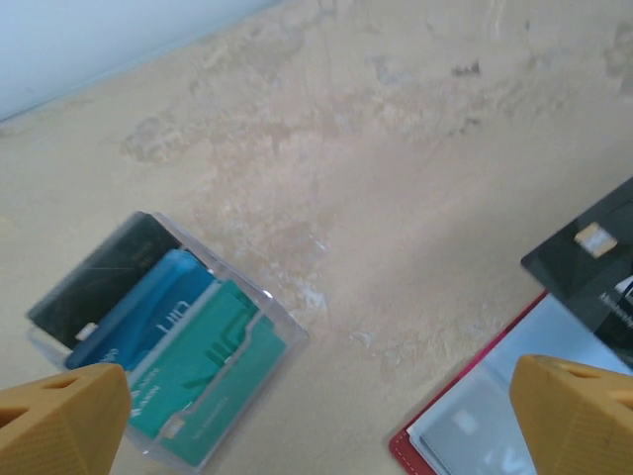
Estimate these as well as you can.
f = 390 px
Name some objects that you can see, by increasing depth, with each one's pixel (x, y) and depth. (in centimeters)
- black card: [587, 264]; 14.6 cm
- green card: [176, 381]; 21.4 cm
- clear plastic box: [186, 438]; 21.5 cm
- red notebook: [400, 445]; 21.5 cm
- black card: [95, 286]; 22.8 cm
- blue card: [163, 296]; 22.8 cm

